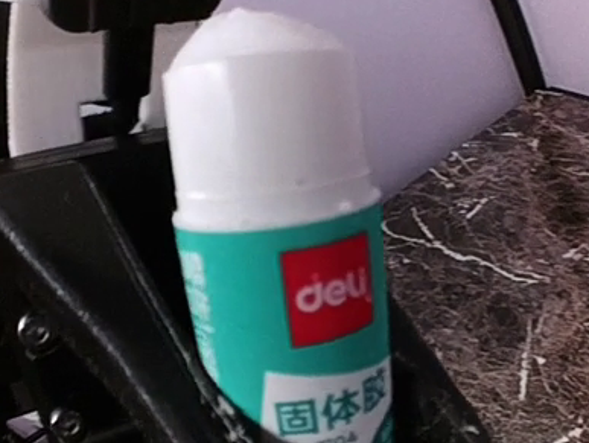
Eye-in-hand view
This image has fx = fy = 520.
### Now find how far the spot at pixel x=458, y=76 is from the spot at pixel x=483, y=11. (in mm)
The real-world distance between the spot at pixel x=483, y=11 and the spot at pixel x=458, y=76 is approximately 111 mm.

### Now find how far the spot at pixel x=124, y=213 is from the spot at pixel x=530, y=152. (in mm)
The real-world distance between the spot at pixel x=530, y=152 and the spot at pixel x=124, y=213 is approximately 630 mm.

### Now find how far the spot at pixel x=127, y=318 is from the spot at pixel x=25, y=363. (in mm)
The real-world distance between the spot at pixel x=25, y=363 and the spot at pixel x=127, y=318 is approximately 43 mm.

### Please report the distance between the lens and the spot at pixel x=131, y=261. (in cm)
In this image, the depth of the spot at pixel x=131, y=261 is roughly 7.2 cm.

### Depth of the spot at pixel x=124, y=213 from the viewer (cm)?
The z-distance from the camera to the spot at pixel x=124, y=213 is 10.0 cm.

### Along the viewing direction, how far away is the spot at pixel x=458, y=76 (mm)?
The depth of the spot at pixel x=458, y=76 is 737 mm.

